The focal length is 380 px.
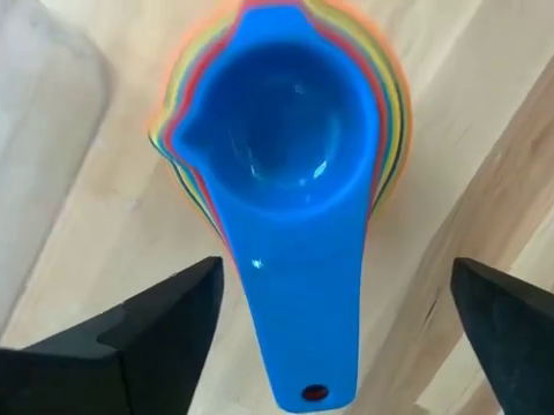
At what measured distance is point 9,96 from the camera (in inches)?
7.13

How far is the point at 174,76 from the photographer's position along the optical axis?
17.7cm

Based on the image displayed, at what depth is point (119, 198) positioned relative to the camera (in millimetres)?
186

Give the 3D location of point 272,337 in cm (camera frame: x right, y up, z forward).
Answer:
(-0.1, -4.2, 11.9)

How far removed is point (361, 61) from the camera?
104 millimetres

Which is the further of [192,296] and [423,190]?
[423,190]

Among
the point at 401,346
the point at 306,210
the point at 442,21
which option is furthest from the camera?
the point at 401,346

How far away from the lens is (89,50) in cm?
17.7

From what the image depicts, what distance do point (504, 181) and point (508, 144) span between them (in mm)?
18

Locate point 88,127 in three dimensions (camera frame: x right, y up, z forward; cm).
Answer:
(-8.8, 3.7, 18.2)

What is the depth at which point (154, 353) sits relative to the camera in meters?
0.071

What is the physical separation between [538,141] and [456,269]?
11.8 cm

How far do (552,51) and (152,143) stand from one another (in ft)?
0.640

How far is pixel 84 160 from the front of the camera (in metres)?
0.184

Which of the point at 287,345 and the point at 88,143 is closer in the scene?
the point at 287,345

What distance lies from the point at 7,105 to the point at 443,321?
0.776 ft

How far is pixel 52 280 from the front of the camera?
19.3 centimetres
